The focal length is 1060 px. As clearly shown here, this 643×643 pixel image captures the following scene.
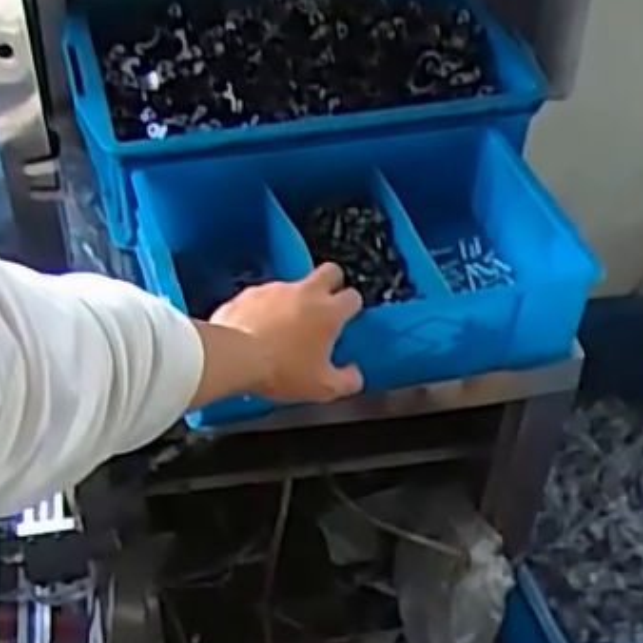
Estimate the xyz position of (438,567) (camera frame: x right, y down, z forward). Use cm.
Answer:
(11.8, 24.9, 106.4)

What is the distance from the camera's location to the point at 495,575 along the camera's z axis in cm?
106.3

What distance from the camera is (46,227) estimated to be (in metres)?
0.656

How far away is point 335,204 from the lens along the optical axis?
97.3cm

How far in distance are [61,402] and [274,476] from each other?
0.667m

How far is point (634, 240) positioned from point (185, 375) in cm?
147.9

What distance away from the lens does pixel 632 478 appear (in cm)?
172.1

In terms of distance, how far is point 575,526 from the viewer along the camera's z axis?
1645 mm

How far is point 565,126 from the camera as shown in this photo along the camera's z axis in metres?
1.834

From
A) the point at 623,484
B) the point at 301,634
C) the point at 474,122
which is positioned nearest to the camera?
the point at 474,122

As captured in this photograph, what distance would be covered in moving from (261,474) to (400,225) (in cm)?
28.0

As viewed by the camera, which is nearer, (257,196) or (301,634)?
(257,196)

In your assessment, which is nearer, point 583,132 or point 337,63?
point 337,63

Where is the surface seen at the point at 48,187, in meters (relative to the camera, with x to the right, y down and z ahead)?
(-0.163, -0.080, 0.629)

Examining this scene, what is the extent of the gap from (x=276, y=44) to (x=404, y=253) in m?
0.255

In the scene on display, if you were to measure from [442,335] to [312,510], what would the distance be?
1.782ft

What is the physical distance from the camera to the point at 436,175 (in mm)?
987

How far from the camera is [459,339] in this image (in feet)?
2.784

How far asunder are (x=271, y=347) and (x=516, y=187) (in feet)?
0.973

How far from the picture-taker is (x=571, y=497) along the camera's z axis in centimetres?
169.2

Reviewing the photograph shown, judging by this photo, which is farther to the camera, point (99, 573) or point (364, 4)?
point (364, 4)

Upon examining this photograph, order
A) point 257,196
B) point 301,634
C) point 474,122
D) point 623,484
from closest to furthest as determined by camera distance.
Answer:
point 257,196 → point 474,122 → point 301,634 → point 623,484

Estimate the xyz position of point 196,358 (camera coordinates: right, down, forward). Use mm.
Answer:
(-64, 19, 543)
